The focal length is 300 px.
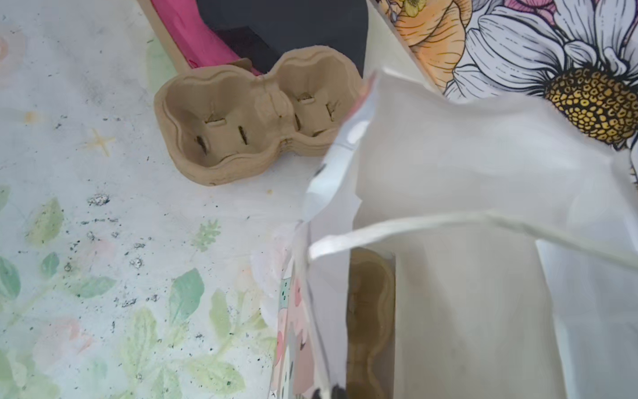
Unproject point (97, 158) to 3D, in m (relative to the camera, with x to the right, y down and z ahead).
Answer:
(-0.227, -0.037, 0.322)

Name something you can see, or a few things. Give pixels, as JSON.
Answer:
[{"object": "cup carrier", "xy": [368, 335]}]

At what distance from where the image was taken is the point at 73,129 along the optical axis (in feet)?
1.070

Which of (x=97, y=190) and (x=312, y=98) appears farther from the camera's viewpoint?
(x=312, y=98)

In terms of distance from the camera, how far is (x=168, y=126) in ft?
0.934

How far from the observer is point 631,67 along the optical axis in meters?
0.322

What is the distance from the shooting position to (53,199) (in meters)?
0.300

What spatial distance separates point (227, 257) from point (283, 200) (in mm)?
87

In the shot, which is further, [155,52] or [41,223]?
[155,52]

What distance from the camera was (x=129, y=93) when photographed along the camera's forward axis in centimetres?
35.4

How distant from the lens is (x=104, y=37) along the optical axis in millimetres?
368

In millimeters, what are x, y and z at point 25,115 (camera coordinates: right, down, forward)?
(-291, -76, 319)

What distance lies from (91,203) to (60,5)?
0.724 feet

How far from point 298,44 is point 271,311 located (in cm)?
28.6

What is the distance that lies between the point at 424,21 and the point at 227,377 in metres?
0.528

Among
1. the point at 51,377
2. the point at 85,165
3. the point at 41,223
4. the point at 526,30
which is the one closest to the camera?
the point at 51,377

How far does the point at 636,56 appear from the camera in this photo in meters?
0.316

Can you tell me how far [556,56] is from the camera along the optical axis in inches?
14.58
